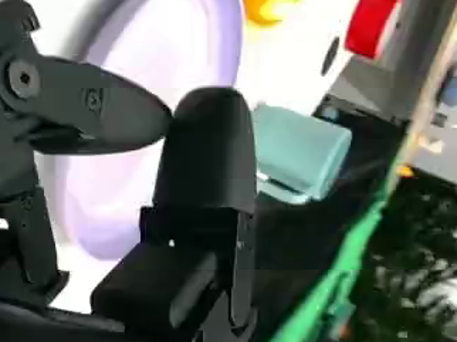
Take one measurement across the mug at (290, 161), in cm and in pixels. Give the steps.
Real span ≈ 9.0 cm
Edges: (279, 200), (304, 116)
Span in pixels = √((304 - 279)² + (200 - 116)²) = 88 px
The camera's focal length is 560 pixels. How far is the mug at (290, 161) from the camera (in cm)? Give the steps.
Depth = focal length · real span / span in pixels = 560 · 9.0 / 88 = 57.3 cm
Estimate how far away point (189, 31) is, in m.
0.374
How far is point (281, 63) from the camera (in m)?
0.584
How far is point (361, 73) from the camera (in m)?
2.254
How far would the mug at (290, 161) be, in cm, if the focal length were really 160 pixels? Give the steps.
Depth = focal length · real span / span in pixels = 160 · 9.0 / 88 = 16.4 cm
